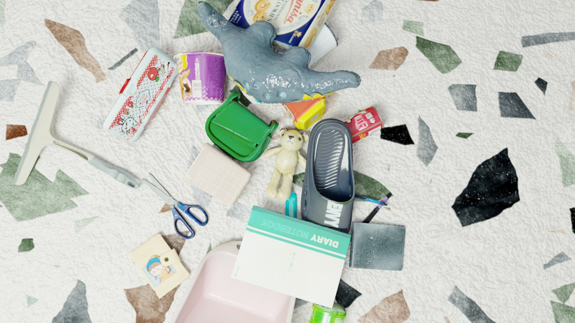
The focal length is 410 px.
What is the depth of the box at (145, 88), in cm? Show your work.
Edge pixels: (166, 54), (116, 137)
Physical size ~ 20.2 cm
Size in pixels = sqrt((166 - 116)**2 + (137 - 54)**2) = 97 px
Distance = focal length * physical size / size in pixels = 410 * 20.2 / 97 = 85.4 cm
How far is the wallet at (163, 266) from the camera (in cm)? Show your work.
Edge pixels: (144, 242), (176, 287)
Physical size ~ 11.6 cm
Size in pixels = sqrt((176 - 144)**2 + (287 - 242)**2) = 55 px
Distance = focal length * physical size / size in pixels = 410 * 11.6 / 55 = 86.5 cm
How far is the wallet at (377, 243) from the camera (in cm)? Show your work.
Edge pixels: (350, 246), (404, 246)
Physical size ~ 11.5 cm
Size in pixels = 404 - 350 = 54 px
Distance = focal length * physical size / size in pixels = 410 * 11.5 / 54 = 87.3 cm
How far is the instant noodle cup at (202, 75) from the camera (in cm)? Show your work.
Edge pixels: (178, 77), (225, 77)
Physical size ~ 9.9 cm
Size in pixels = 225 - 178 = 47 px
Distance = focal length * physical size / size in pixels = 410 * 9.9 / 47 = 86.4 cm
